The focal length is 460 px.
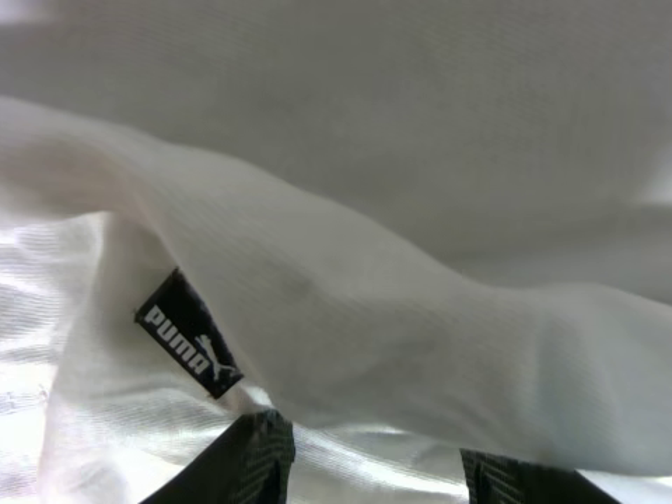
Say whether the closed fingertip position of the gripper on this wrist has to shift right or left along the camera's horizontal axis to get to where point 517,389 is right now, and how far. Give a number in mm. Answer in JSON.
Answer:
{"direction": "right", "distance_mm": 21}

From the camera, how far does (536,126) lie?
0.207ft

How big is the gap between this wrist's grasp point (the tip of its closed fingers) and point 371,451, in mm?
9

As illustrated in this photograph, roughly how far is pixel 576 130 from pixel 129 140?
0.066 m

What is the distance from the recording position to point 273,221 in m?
0.069

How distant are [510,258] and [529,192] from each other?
0.041 ft

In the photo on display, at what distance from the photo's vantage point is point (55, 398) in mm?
92

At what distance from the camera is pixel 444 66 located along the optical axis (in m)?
0.061

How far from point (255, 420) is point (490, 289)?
0.045 meters

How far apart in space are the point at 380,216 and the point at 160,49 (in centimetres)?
4.0

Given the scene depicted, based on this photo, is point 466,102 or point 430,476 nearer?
point 466,102

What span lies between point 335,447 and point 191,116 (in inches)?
2.80

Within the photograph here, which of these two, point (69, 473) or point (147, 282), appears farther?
point (69, 473)

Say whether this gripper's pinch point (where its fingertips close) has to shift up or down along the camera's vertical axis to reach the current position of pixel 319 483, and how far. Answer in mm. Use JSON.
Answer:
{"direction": "down", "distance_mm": 19}

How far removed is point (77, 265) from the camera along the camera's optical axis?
0.081 meters

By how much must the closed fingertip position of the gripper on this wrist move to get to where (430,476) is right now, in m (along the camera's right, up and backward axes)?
(0.013, -0.016, -0.003)

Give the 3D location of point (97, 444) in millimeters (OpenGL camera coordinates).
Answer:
(-49, -39, -97)

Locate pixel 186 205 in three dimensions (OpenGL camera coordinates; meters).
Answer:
(-0.022, 0.007, -0.069)

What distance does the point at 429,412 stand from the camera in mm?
75

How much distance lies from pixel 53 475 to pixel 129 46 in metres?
0.091

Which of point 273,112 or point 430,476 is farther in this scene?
point 430,476

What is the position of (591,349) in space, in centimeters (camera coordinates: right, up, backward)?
(4.0, -1.5, -6.8)

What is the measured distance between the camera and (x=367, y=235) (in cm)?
7.3

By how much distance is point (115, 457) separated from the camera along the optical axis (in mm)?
99

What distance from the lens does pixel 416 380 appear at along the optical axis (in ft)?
0.239
